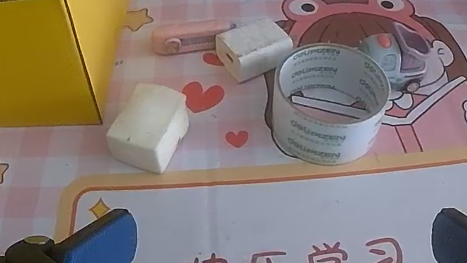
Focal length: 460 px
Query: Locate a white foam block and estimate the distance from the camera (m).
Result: <148, 127>, 0.296 m
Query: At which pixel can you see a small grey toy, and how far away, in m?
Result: <391, 58>, 0.356 m
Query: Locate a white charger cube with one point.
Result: <253, 47>
